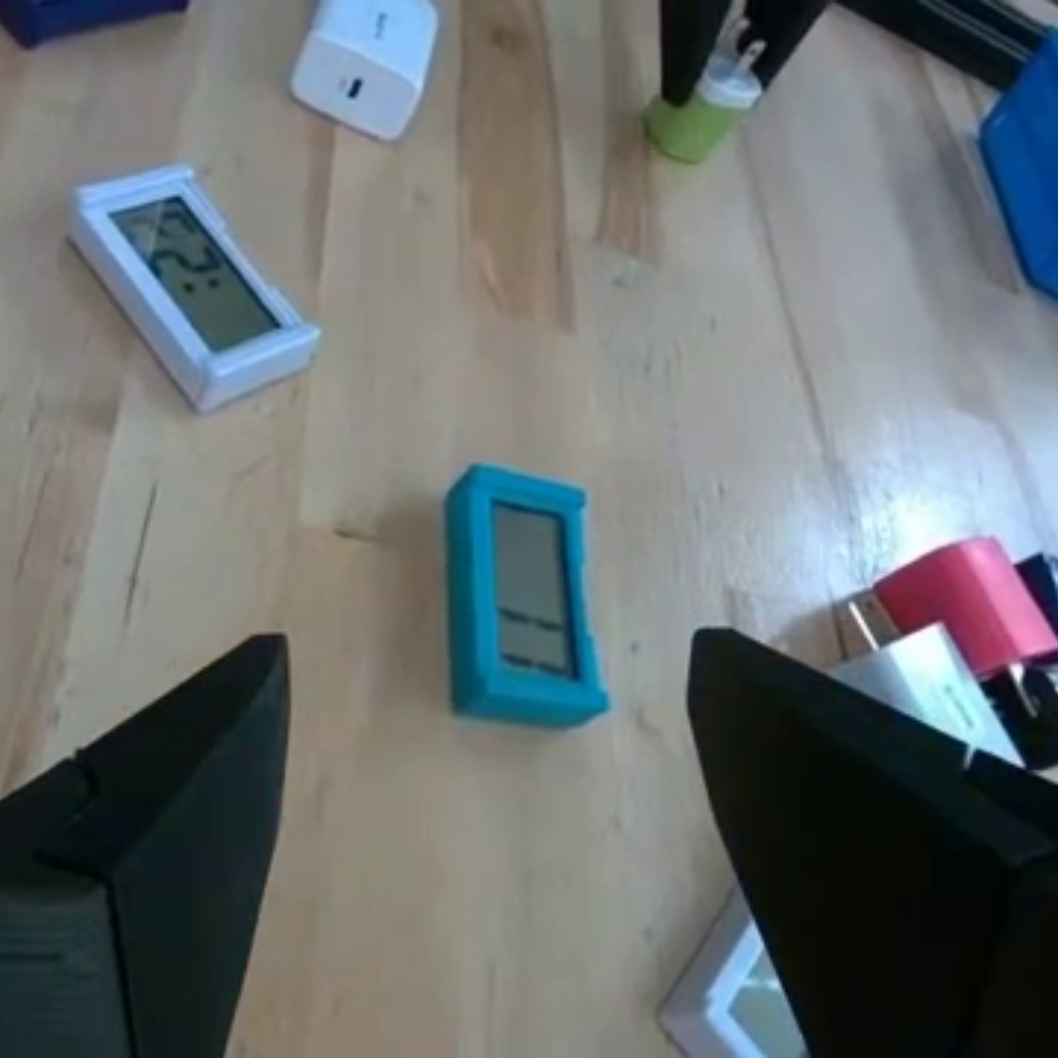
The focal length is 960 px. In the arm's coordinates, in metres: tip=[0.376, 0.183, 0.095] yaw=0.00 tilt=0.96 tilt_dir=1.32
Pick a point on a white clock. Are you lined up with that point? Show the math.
White clock: pixel (192, 280)
Where the gripper would land if lowered straight down: (285, 877)
Offset right in the image ~ -0.041 m
Offset up in the image ~ 0.136 m
Image right, in the arm's axes = (cos(yaw), sin(yaw)) = (cos(0.00), sin(0.00)) = (1.000, 0.000)
Image up, in the arm's axes = (-sin(yaw), cos(yaw)) = (0.000, 1.000)
Move = offset right * image right + offset up * image up = -0.041 * (1.000, 0.000) + 0.136 * (0.000, 1.000) = (-0.041, 0.136) m
Target = tip + move = (0.376, 0.183) + (-0.041, 0.136) = (0.335, 0.319) m
Length of the move = sqrt((-0.041)**2 + 0.136**2) = 0.142 m
Lined up (within 0.02 m)? 0.142 >= 0.02, so no
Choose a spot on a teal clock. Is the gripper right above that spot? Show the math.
Teal clock: pixel (527, 598)
Where the gripper would land if lowered straight down: (285, 877)
Offset right in the image ~ 0.055 m
Offset up in the image ~ 0.070 m
Image right, in the arm's axes = (cos(yaw), sin(yaw)) = (cos(0.00), sin(0.00)) = (1.000, 0.000)
Image up, in the arm's axes = (-sin(yaw), cos(yaw)) = (0.000, 1.000)
Move = offset right * image right + offset up * image up = 0.055 * (1.000, 0.000) + 0.070 * (0.000, 1.000) = (0.055, 0.070) m
Target = tip + move = (0.376, 0.183) + (0.055, 0.070) = (0.431, 0.253) m
Length of the move = sqrt(0.055**2 + 0.070**2) = 0.089 m
Lined up (within 0.02 m)? 0.089 >= 0.02, so no
